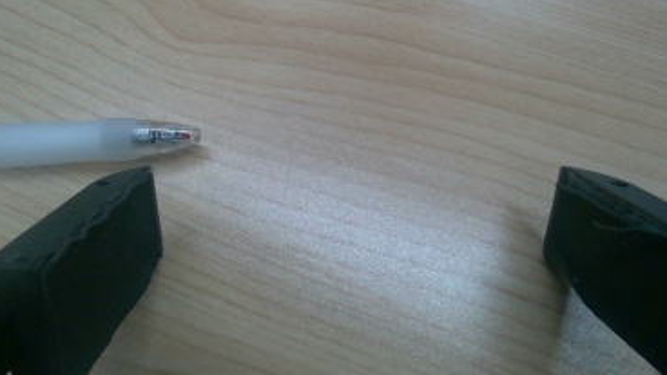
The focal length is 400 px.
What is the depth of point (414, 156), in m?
0.108
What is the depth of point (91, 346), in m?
0.060
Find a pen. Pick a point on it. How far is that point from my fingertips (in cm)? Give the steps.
Where the fingertips would meet: at (347, 180), depth ~ 11.2 cm
Pen: at (19, 144), depth ~ 9.9 cm
Ahead = object depth - fingertip depth = 9.9 - 11.2 = -1.3 cm
Right of the fingertips ~ -8.4 cm
Down from the fingertips ~ -1.0 cm
Distance = sqrt(ahead**2 + right**2 + down**2) = sqrt((-1.3)**2 + (-8.4)**2 + (-1.0)**2) = 8.6 cm
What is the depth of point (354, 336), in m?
0.088
